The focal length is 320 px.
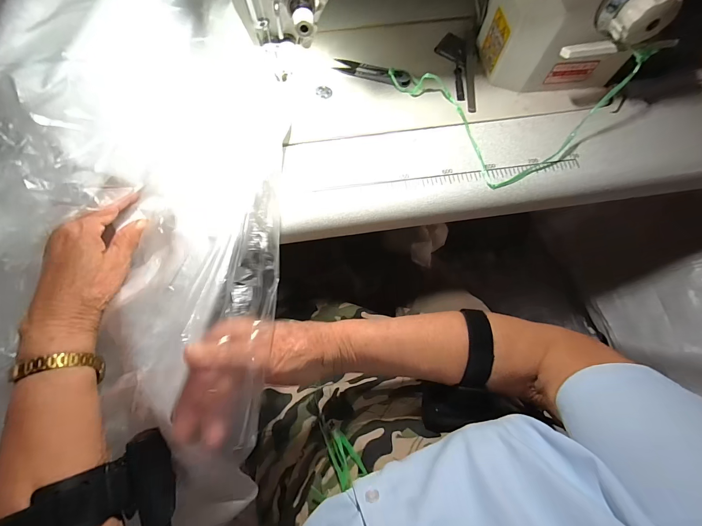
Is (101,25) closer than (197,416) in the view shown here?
No

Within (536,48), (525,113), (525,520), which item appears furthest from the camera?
(525,113)

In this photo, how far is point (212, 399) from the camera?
237 mm

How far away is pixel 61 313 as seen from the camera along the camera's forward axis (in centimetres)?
25.2

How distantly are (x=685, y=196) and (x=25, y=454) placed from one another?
821mm

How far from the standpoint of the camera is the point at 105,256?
283 mm

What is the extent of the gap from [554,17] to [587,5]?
0.088 feet

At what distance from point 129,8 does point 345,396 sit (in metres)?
0.436

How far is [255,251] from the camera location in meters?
0.245

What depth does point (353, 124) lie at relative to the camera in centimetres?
39.1

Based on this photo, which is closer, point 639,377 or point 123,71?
point 639,377

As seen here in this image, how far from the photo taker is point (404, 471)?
235 millimetres

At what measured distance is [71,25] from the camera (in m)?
0.273

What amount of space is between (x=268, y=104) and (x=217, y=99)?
56 mm

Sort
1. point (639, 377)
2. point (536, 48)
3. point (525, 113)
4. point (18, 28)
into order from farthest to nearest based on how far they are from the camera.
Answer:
point (525, 113) > point (536, 48) > point (18, 28) > point (639, 377)

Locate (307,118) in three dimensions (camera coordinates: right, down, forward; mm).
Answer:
(-52, -175, 385)

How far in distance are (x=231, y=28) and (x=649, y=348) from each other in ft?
2.505

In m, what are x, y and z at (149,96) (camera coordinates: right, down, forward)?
(-0.196, -0.163, 0.311)

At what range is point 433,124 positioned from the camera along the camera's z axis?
1.254 feet

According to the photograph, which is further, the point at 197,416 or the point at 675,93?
the point at 675,93

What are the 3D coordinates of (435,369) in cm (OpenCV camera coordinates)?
(7.4, 9.3, 27.8)

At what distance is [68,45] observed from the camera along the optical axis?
0.268 meters

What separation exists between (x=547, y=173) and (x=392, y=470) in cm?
34.0
